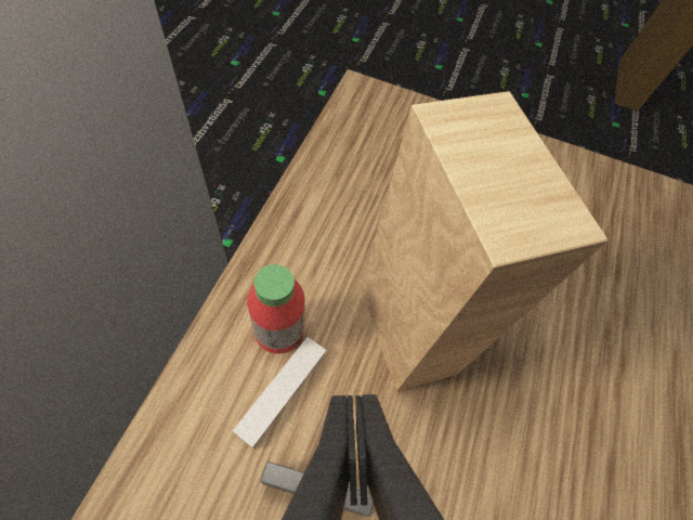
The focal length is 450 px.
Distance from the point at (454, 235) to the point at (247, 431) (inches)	9.8
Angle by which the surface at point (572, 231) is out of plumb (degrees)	90
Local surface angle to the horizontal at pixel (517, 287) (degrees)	90
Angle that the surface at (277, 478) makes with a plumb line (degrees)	90
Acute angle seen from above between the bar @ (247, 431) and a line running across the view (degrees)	55
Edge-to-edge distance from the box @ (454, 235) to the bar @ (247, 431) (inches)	2.1
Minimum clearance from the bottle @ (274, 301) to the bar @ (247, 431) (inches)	0.2
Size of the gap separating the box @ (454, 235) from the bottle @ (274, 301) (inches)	2.6
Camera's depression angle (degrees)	60
